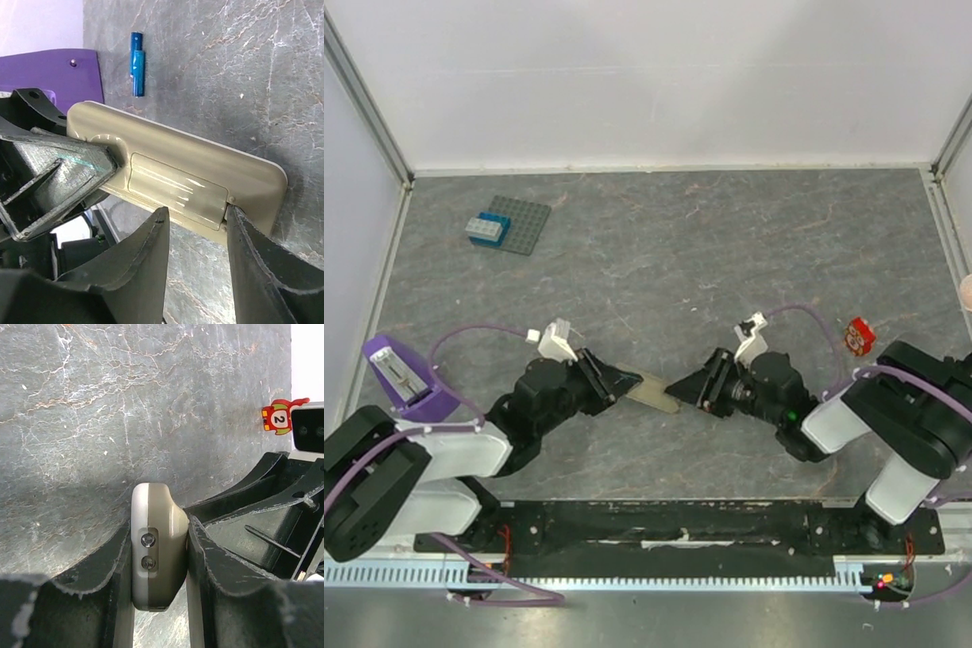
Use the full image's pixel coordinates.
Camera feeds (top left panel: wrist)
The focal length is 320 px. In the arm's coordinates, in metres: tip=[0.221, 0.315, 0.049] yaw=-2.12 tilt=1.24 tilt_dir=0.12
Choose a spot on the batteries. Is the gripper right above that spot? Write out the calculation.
Batteries: at (138, 63)
Where the gripper would land: (213, 212)
Offset right in the image ≈ -0.173 m
Offset up in the image ≈ 0.118 m
Image right, in the arm's axes = (cos(yaw), sin(yaw)) = (cos(-2.12), sin(-2.12)) = (-0.522, -0.853)
Image up, in the arm's axes = (-sin(yaw), cos(yaw)) = (0.853, -0.522)
Move = offset right × image right + offset up × image up = -0.173 × (-0.522, -0.853) + 0.118 × (0.853, -0.522) = (0.191, 0.086) m
New position = tip + move = (0.221, 0.315) + (0.191, 0.086) = (0.412, 0.401) m
Distance to move = √(0.191² + 0.086²) = 0.209 m
Lined up (within 0.02 m)? 0.209 ≥ 0.02, so no
